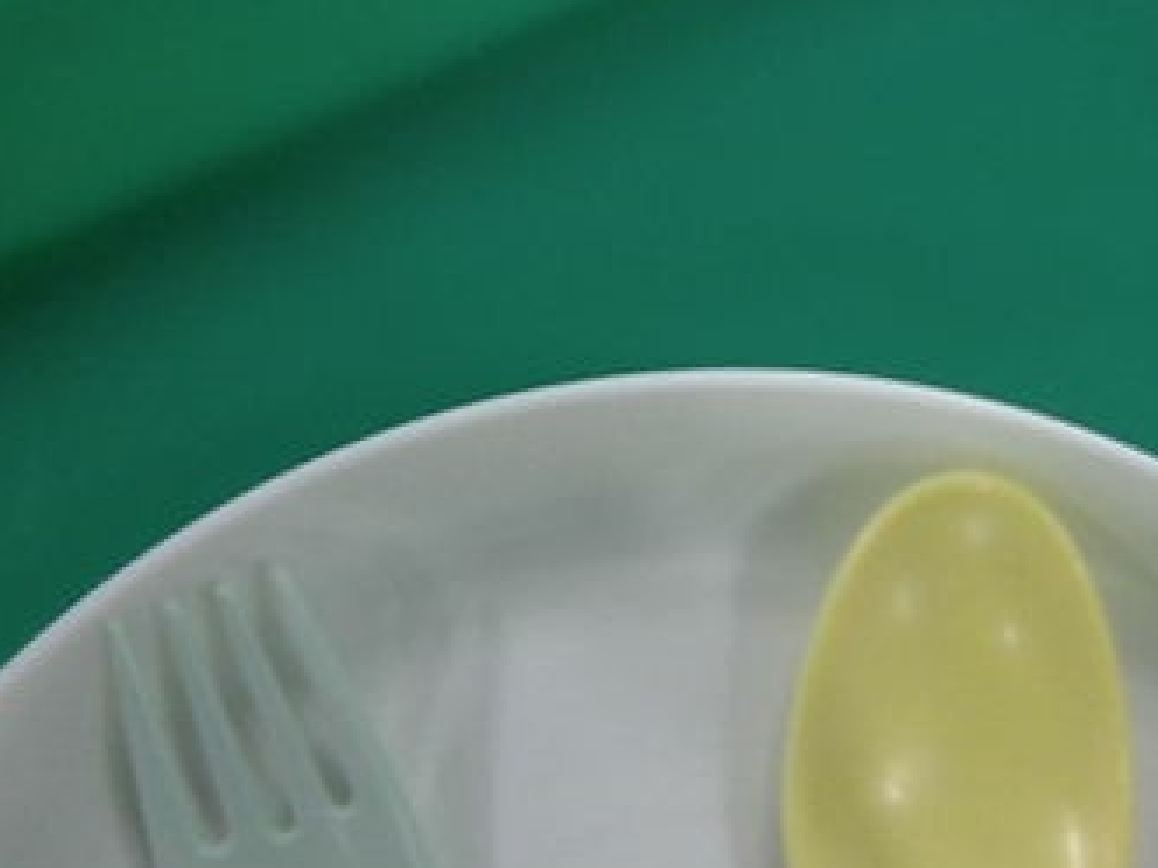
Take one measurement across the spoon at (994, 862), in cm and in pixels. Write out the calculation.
True size ≈ 3.2 cm
Edge pixels: (785, 862), (1131, 862)
Apparent size = 1131 - 785 = 346 px
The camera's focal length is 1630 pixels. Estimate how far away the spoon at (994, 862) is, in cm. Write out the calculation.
Depth = focal length * true size / apparent size = 1630 * 3.2 / 346 = 15.1 cm
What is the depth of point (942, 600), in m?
0.154
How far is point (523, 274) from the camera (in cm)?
17.2
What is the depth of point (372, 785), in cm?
15.3
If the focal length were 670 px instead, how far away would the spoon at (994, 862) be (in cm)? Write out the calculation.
Depth = focal length * true size / apparent size = 670 * 3.2 / 346 = 6.2 cm
